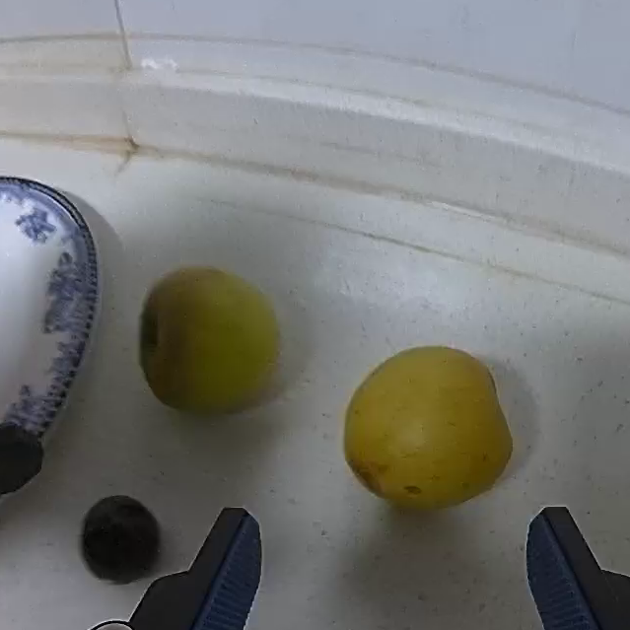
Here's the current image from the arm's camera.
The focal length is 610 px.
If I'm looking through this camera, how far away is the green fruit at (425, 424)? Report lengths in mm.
approx. 161mm

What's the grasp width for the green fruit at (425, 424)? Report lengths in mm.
approx. 45mm

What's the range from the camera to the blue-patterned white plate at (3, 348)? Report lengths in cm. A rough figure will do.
approx. 21cm

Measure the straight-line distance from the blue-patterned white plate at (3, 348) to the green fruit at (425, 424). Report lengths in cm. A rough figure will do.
approx. 17cm

